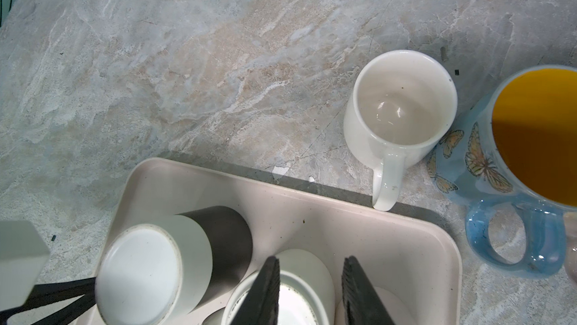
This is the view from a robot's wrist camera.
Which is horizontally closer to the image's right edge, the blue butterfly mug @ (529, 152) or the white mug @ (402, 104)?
The blue butterfly mug
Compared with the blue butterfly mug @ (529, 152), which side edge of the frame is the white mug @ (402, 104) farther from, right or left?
Right
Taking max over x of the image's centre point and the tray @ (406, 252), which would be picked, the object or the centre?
The object
